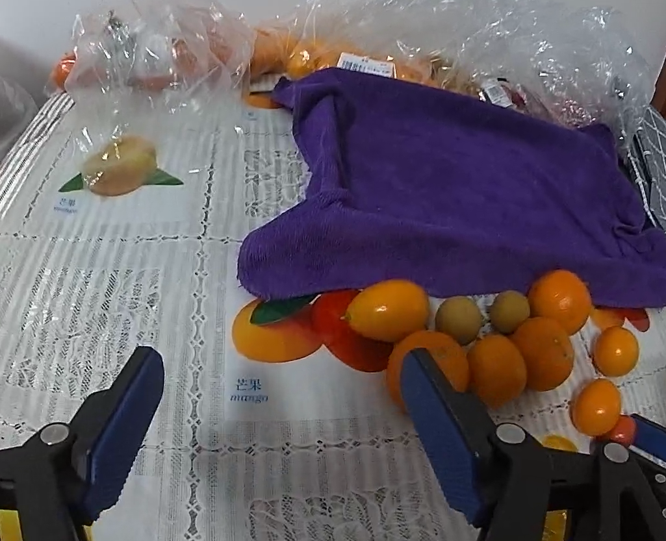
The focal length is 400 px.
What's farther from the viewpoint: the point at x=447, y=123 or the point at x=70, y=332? point at x=447, y=123
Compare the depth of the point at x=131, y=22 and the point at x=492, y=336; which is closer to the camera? point at x=492, y=336
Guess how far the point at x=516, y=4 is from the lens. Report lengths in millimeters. 376
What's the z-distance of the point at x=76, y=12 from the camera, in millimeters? 342
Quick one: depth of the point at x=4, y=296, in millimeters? 168
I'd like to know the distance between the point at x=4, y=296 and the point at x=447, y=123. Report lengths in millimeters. 390
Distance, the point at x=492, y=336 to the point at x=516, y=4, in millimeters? 429
